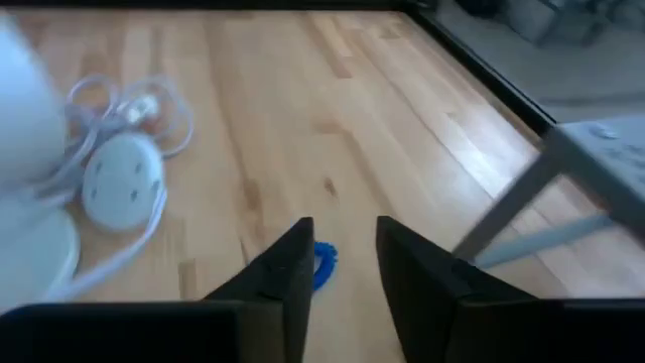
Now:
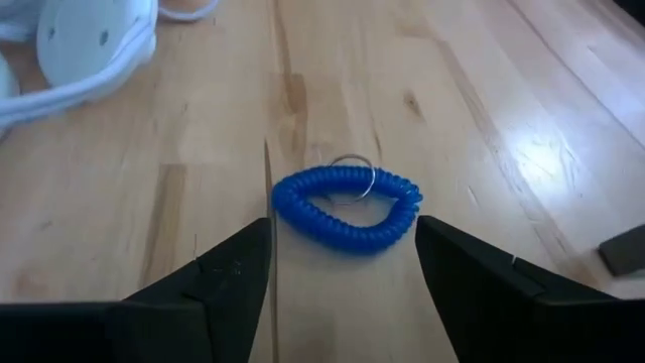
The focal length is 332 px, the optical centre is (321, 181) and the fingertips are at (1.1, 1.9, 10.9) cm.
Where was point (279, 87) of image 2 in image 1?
[240, 191]
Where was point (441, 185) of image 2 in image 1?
[351, 242]
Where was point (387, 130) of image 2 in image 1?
[315, 210]
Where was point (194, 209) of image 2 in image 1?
[204, 287]
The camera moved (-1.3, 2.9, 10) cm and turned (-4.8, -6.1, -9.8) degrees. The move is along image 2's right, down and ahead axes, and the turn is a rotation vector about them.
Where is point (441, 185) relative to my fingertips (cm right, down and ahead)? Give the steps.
In image 1: (351, 242)
Lens distortion: small
Without the rotation = (351, 242) rotated by (4.8, 6.1, 9.8) degrees = (378, 222)
Parallax in x = 378 − 441 = -63 px
Pixels from centre = 378 − 321 = 57 px
Depth = (focal length × move right − pixels from centre × move ahead) / parallax = (332 × (-1.3) − 57 × 10) / (-63) = (-431.6 − 570) / (-63) = -1001.6 / (-63) = 15.9 cm
Right of the camera = (x − centre x) × depth / focal length = (441 − 321) × 15.9 / 332 = 5.7 cm
Down from the camera = (y − centre y) × depth / focal length = (185 − 181) × 15.9 / 332 = 0.2 cm
From the fingertips = (right, down, depth) − fingertips = (5.7, 0.2, 15.9) − (1.1, 1.9, 10.9) = (4.6, -1.7, 5.0) cm
Between the fingers? no
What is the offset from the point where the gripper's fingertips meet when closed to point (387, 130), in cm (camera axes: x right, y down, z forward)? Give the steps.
In image 1: (315, 210)
Lens distortion: small
Without the rotation = (315, 210) rotated by (4.8, 6.1, 9.8) degrees = (348, 184)
Parallax in y = 184 − 130 = 54 px
Pixels from centre = 184 − 181 = 3 px
Depth = (focal length × move down − pixels from centre × move ahead) / parallax = (332 × 2.9 − 3 × 10) / 54 = (962.8 − 30) / 54 = 932.8 / 54 = 17.3 cm
Right of the camera = (x − centre x) × depth / focal length = (387 − 321) × 17.3 / 332 = 3.4 cm
Down from the camera = (y − centre y) × depth / focal length = (130 − 181) × 17.3 / 332 = -2.7 cm
From the fingertips = (right, down, depth) − fingertips = (3.4, -2.7, 17.3) − (1.1, 1.9, 10.9) = (2.3, -4.6, 6.4) cm
Between the fingers? no
